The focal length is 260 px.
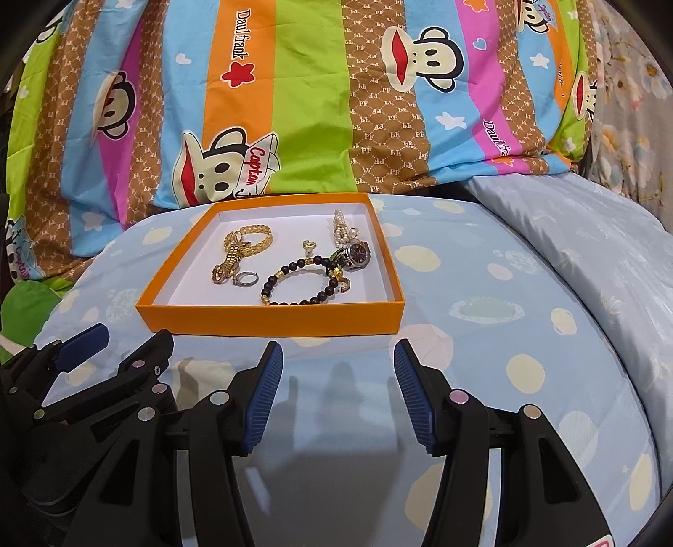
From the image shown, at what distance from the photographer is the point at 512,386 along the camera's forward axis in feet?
0.46

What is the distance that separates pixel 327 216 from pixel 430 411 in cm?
29.6

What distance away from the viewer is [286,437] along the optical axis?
0.12 metres

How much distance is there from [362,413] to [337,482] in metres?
0.04

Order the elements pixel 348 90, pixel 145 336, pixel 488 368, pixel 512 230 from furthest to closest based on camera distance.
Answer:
pixel 348 90
pixel 512 230
pixel 145 336
pixel 488 368

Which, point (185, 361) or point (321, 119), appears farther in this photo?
point (321, 119)

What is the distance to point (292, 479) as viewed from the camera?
105mm

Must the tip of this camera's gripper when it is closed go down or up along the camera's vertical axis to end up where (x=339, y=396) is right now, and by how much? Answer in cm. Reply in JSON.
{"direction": "down", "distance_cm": 3.2}

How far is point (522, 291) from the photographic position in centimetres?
21.2

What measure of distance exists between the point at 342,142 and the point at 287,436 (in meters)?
0.45

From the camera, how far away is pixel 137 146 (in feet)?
1.31

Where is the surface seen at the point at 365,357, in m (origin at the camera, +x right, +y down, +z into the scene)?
(0.018, 0.049, 0.168)

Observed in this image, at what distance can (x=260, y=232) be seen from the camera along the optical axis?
301 mm

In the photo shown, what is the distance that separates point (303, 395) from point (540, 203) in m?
0.43

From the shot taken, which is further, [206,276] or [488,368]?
[206,276]

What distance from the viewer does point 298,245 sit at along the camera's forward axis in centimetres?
28.1

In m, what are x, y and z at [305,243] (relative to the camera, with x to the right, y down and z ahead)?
(-0.035, -0.042, 0.275)

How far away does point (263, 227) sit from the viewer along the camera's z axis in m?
0.30

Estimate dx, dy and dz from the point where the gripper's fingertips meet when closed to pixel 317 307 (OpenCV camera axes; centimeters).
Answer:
(-1.4, -2.1, 3.4)

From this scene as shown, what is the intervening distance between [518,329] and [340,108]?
0.45 m

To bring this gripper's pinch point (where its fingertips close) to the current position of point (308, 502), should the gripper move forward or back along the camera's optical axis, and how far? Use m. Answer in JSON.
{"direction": "back", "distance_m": 0.034}

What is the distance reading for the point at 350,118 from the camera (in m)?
0.41

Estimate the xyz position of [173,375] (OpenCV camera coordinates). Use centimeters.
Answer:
(-11.9, 6.7, 15.2)

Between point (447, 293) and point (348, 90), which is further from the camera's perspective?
point (348, 90)

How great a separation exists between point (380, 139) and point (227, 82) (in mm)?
323

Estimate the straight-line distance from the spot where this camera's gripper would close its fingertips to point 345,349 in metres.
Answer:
0.05

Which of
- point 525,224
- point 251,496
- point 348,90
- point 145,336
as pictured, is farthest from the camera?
point 348,90
